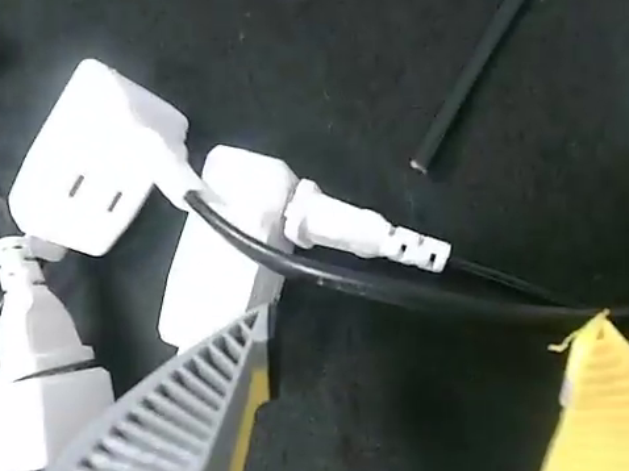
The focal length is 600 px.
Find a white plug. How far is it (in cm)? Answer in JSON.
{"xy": [357, 233], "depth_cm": 14.3}
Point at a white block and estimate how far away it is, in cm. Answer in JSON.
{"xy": [219, 251], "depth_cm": 14.1}
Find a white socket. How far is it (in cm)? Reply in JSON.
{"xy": [95, 158], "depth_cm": 15.7}
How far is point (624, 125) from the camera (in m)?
0.148
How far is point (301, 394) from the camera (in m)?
0.154
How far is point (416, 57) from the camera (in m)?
0.167
